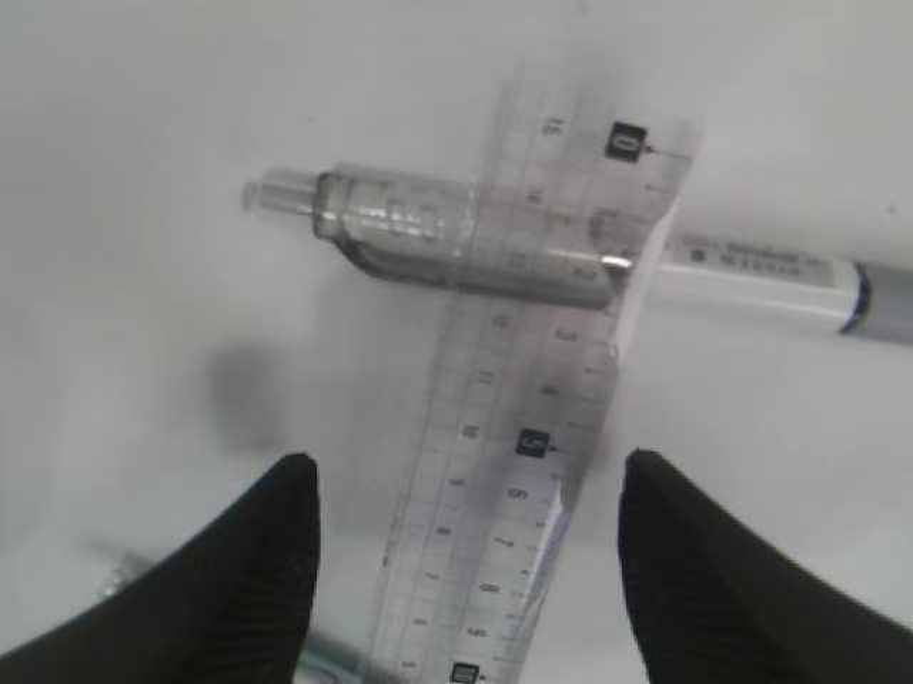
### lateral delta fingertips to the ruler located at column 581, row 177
Right 1.6 cm.

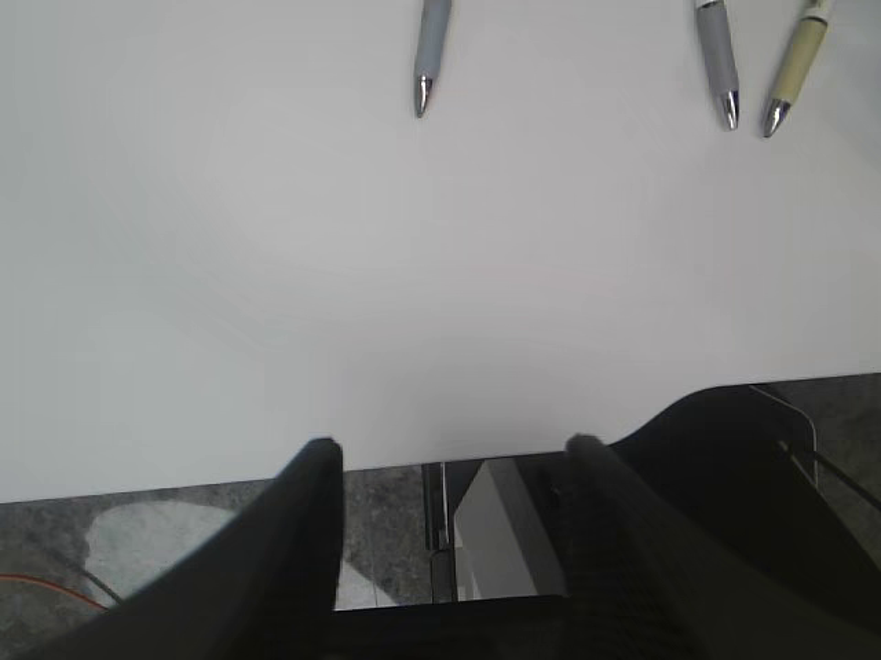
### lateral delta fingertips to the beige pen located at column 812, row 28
Right 16.2 cm.

